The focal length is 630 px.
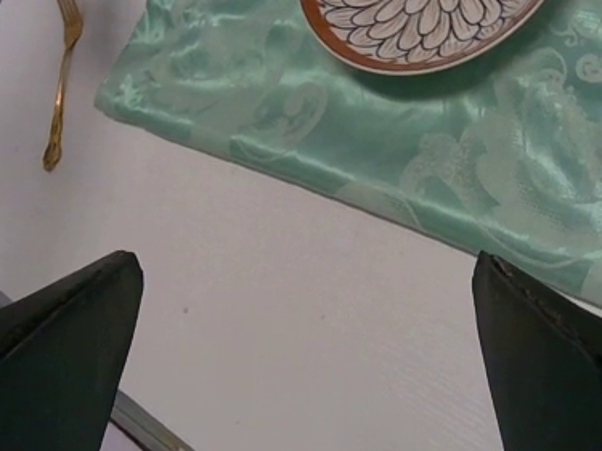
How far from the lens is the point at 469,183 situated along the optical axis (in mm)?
392

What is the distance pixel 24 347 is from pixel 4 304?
605 mm

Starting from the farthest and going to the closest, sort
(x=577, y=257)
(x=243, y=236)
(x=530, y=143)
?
(x=243, y=236), (x=530, y=143), (x=577, y=257)

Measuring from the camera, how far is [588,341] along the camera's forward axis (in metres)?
0.090

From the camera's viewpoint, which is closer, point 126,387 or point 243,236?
point 243,236

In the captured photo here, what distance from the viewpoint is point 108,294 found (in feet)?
0.428

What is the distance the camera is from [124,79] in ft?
1.951

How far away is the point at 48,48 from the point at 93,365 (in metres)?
0.647

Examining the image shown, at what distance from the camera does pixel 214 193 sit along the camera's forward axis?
0.517m

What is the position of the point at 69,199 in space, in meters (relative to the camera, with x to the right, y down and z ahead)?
(-0.223, -0.025, 0.617)

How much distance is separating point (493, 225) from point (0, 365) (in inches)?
13.03

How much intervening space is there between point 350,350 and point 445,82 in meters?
0.192

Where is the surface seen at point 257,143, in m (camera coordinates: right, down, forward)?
(-0.033, -0.064, 0.490)

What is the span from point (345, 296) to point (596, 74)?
0.214m

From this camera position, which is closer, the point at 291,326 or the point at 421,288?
the point at 421,288

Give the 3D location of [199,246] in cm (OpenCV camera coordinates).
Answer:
(-8.1, 1.6, 51.5)

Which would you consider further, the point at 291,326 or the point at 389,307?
the point at 291,326

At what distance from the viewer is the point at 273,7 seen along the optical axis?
51.3 centimetres

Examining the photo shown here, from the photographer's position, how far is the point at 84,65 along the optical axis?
646mm

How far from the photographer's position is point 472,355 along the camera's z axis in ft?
1.250

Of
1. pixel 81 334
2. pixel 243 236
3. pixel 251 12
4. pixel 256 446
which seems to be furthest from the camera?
pixel 251 12

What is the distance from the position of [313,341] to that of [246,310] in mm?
64

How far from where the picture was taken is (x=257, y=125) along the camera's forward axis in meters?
0.494
